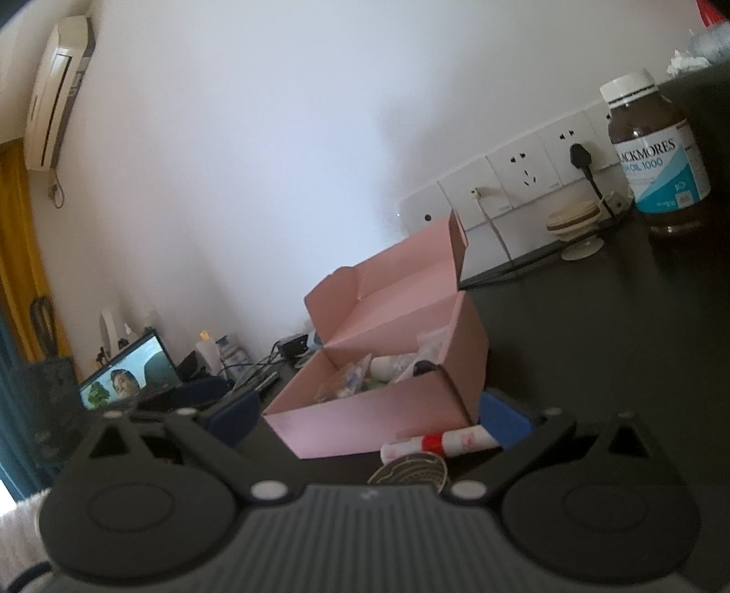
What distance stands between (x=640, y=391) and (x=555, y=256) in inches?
11.05

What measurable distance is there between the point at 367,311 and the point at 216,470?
13.04 inches

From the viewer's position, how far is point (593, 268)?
29.4 centimetres

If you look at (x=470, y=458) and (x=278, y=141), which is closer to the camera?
(x=470, y=458)

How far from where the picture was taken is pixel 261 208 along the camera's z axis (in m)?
0.642

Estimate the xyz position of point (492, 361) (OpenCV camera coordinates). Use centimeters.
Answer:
(10.7, 4.4, 26.9)

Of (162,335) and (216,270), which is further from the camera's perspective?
(162,335)

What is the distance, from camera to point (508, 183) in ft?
1.428

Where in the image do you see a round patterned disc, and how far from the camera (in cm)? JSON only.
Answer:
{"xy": [411, 470], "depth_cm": 19.0}

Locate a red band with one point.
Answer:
(438, 445)

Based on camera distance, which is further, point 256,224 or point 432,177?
point 256,224

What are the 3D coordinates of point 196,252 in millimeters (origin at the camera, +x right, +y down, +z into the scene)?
(-436, -148, 780)

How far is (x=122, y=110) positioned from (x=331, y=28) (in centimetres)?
77.2

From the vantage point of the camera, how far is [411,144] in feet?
1.561

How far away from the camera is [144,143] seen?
2.344 ft

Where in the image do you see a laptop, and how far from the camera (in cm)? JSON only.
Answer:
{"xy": [128, 379], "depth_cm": 68.8}

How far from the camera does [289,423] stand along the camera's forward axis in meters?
0.265

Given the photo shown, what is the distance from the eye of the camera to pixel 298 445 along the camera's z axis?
0.911 ft

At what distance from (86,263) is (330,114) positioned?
1309mm

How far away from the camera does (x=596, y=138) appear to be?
13.66 inches
